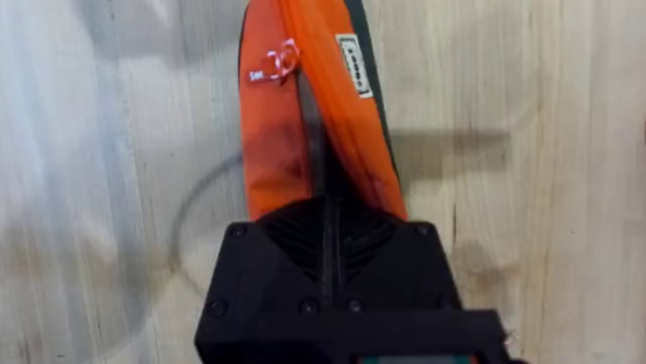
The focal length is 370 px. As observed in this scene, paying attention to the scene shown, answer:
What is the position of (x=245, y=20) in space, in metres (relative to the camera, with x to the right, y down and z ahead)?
(-0.046, -0.088, 0.209)

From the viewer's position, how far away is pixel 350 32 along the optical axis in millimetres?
203

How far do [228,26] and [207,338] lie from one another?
0.674ft

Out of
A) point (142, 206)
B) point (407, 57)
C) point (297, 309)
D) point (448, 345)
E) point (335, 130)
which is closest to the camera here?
point (448, 345)

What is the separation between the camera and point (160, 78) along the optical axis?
0.26m

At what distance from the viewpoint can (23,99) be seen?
263 mm

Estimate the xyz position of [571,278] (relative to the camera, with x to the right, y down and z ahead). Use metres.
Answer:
(0.177, 0.074, 0.267)

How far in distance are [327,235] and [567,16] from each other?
21.9 cm

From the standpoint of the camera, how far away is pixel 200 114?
0.853 ft

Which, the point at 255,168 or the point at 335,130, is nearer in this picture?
the point at 335,130

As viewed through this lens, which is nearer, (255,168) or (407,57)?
(255,168)

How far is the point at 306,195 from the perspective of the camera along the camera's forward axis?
0.20 m

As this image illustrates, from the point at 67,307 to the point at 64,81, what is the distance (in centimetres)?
17.1

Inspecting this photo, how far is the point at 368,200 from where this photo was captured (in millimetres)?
183

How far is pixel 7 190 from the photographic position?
0.27 metres

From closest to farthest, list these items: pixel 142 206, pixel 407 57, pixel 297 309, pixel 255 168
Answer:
pixel 297 309
pixel 255 168
pixel 407 57
pixel 142 206

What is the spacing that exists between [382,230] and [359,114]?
0.06 meters

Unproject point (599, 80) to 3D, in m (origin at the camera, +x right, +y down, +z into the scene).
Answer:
(0.182, -0.065, 0.247)

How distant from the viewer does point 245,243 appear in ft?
0.52

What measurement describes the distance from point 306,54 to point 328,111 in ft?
0.10

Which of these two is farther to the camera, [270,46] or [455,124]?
[455,124]

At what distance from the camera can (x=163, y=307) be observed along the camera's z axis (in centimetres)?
28.2

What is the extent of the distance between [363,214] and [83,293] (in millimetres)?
242
